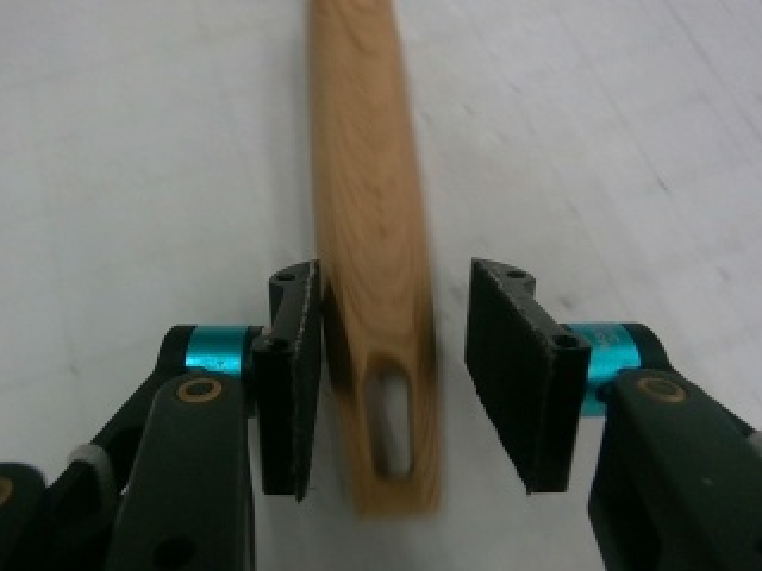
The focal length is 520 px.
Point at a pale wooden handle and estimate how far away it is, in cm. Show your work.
Location: (370, 201)
Edge pixels: (322, 260), (424, 252)
Span in the image = sqrt((424 - 322)^2 + (260 - 252)^2) = 102 px
Actual span: about 1.9 cm
Depth = focal length * actual span / span in the image = 520 * 1.9 / 102 = 9.7 cm
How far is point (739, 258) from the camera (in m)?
0.12
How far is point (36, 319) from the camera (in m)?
0.11
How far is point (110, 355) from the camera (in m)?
0.11
